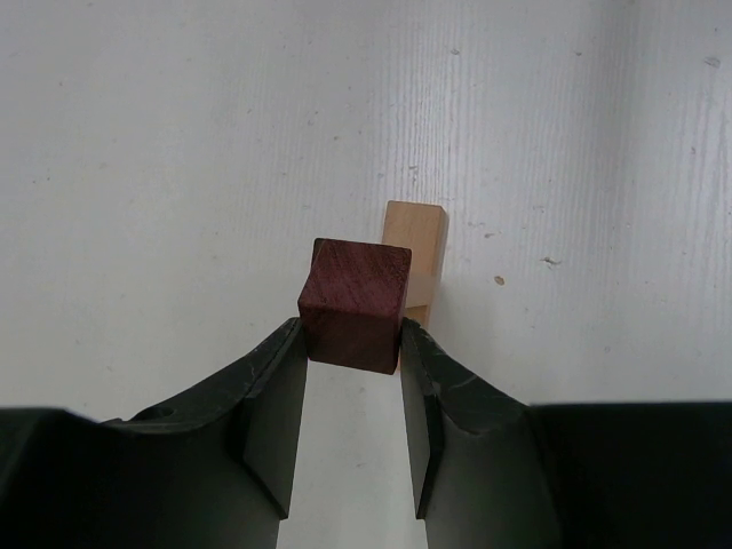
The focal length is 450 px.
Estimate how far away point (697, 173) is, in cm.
21.2
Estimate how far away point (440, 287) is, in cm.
24.6
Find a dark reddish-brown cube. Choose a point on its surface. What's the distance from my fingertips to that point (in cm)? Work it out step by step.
Where the fingertips would meet: pixel (351, 329), depth ≈ 14.9 cm
Dark reddish-brown cube: pixel (356, 302), depth ≈ 12.7 cm
Ahead = object depth - fingertip depth = 12.7 - 14.9 = -2.2 cm
Right of the fingertips ≈ 0.2 cm
Down from the fingertips ≈ -1.0 cm
Total distance = sqrt(ahead^2 + right^2 + down^2) = sqrt((-2.2)^2 + 0.2^2 + (-1.0)^2) = 2.4 cm
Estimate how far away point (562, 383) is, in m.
0.227
